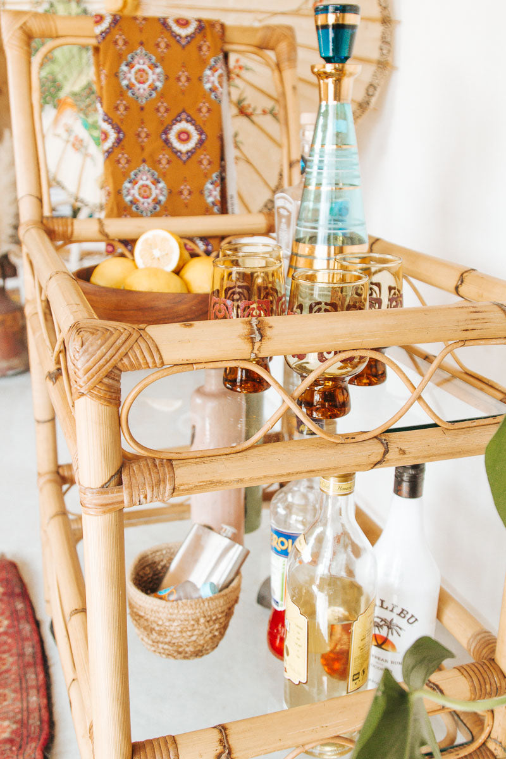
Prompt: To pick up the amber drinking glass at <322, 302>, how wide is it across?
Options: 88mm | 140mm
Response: 88mm

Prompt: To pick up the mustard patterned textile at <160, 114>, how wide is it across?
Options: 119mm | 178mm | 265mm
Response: 178mm

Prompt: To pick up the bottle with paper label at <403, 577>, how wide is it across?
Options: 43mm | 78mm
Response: 78mm

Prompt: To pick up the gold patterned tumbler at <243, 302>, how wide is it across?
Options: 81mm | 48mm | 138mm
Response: 81mm

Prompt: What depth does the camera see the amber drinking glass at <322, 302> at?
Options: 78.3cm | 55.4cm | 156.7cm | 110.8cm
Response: 110.8cm

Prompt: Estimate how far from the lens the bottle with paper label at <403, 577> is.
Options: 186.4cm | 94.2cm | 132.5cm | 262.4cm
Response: 132.5cm

